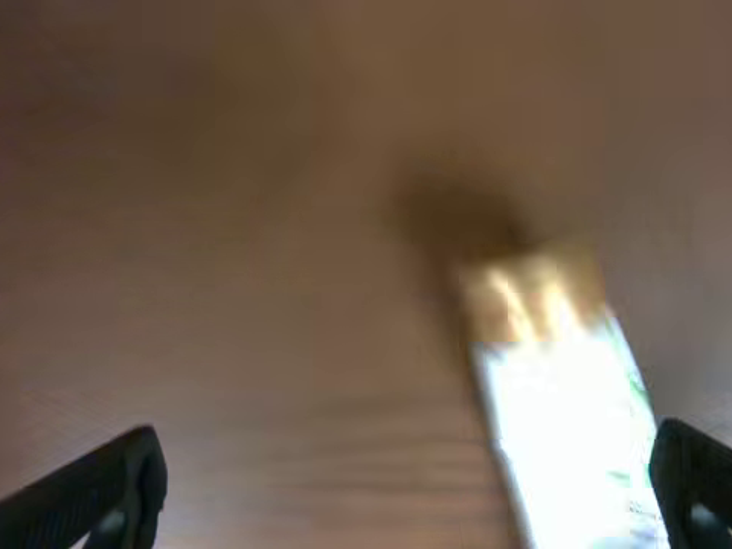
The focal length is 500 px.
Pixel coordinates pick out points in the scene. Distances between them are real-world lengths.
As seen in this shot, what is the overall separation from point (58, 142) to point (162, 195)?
55mm

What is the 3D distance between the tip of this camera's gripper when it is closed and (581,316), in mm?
102

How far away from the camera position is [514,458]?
195 millimetres

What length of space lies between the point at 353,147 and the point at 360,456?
0.450ft

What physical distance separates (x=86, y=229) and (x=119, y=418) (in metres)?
0.088

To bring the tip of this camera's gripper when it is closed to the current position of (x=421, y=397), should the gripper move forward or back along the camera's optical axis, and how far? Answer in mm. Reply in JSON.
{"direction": "forward", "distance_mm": 122}

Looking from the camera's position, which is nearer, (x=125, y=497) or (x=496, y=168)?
(x=125, y=497)

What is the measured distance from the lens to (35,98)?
0.783ft

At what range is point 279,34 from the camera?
220 millimetres

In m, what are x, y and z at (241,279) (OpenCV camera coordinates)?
(-0.055, 0.002, 0.228)

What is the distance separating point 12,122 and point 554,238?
0.820ft

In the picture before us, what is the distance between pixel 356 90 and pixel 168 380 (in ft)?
0.510

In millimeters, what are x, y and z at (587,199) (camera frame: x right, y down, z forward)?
(94, -32, 202)

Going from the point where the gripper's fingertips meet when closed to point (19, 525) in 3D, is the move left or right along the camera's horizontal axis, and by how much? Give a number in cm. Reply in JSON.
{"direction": "left", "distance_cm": 5.4}

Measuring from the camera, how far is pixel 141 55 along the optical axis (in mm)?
230

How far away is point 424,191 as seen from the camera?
213 mm

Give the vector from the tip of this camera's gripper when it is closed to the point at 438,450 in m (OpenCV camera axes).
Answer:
(0.024, 0.044, 0.122)

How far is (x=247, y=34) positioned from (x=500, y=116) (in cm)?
11.6

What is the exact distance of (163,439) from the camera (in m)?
0.237

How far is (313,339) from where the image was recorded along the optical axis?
22.4 cm

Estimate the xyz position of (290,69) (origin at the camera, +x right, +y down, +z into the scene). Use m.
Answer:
(-0.032, -0.090, 0.220)

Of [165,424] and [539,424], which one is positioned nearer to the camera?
[539,424]

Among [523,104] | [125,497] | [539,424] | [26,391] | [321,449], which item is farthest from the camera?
[26,391]

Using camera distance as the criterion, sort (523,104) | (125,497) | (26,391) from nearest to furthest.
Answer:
1. (125,497)
2. (523,104)
3. (26,391)

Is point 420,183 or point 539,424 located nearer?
point 539,424

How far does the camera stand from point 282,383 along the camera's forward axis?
227mm

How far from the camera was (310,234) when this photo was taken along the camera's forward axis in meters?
0.222
